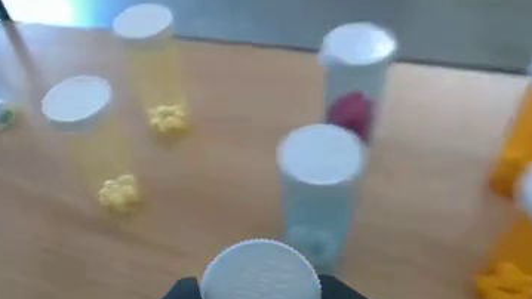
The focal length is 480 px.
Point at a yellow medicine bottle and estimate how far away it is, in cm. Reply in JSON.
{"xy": [143, 24], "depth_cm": 20.8}
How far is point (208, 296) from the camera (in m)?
0.10
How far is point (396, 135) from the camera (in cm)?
23.6
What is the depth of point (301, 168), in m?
0.15
